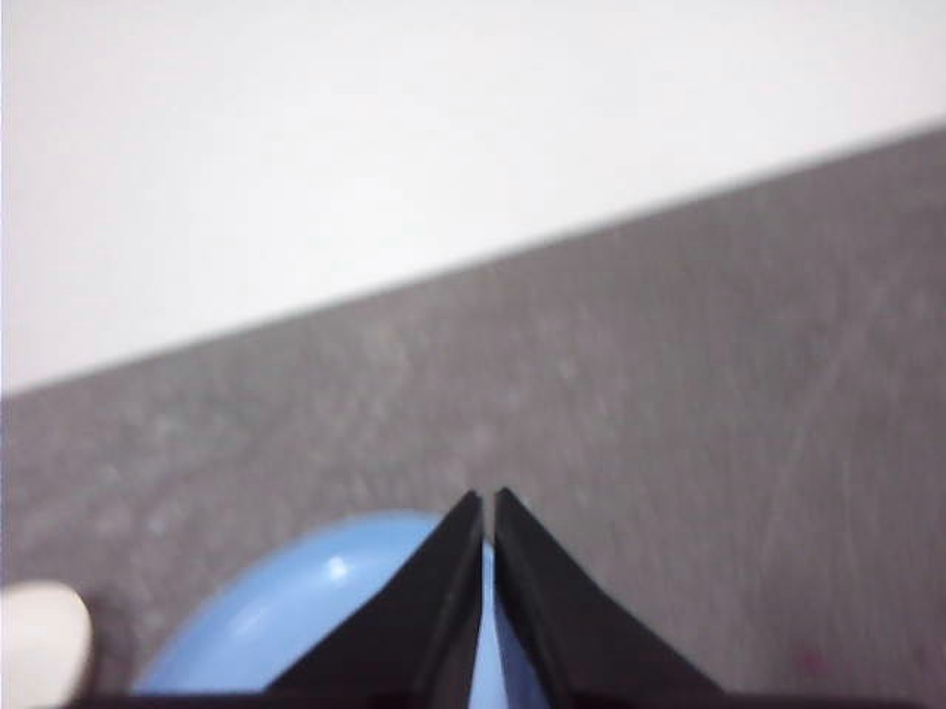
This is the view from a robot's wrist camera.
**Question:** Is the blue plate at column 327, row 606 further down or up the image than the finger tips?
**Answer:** The blue plate at column 327, row 606 is further down in the image.

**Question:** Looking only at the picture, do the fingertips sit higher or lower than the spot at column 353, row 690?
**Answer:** In the picture, the fingertips appear higher than the spot at column 353, row 690.

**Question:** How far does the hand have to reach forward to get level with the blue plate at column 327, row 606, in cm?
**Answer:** The blue plate at column 327, row 606 is 17.8 centimetres ahead.

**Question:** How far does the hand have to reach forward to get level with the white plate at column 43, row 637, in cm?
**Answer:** The white plate at column 43, row 637 is 20.9 centimetres ahead.

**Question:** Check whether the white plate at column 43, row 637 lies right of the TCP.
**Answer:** Nope.

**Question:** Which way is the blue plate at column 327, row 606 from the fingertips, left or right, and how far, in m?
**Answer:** 0.084 metres to the left, roughly.

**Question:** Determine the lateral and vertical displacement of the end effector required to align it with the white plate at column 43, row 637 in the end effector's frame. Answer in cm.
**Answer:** It's 26.7 centimetres to the left and 23.5 centimetres down in the gripper's frame.

